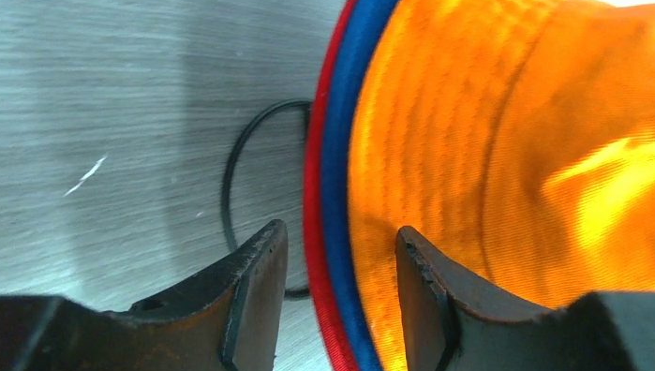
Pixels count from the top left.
Distance from camera to point 205,310: does it exceed 11 centimeters? Nope.
Could you check if point 103,165 is closer to the camera than 8 centimeters? Nope.
How far would I have to move to get from point 597,268 to point 215,333 in a straight line? 10.5 centimeters.
Which sits closer to the camera, point 402,31 or point 215,333, in this frame? Point 215,333.
What's the depth to point 302,53? 28.8 centimeters.
